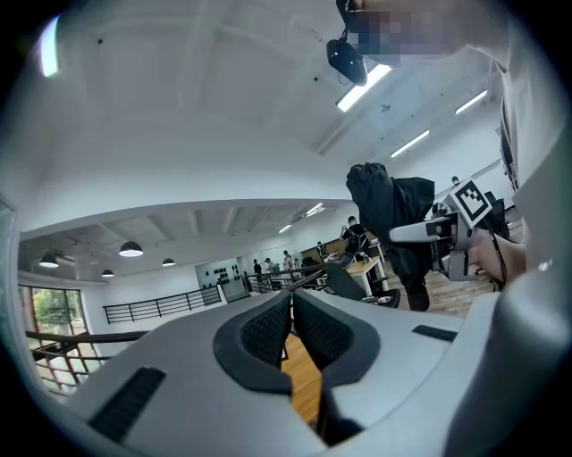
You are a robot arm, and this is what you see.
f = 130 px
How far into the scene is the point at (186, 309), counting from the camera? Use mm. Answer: 4756 mm
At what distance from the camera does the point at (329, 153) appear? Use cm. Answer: 329 cm
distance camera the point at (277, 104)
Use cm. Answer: 185 cm
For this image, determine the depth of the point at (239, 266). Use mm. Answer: 7129 mm
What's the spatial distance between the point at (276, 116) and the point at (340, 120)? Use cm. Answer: 143 cm
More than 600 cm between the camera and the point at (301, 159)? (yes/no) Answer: no
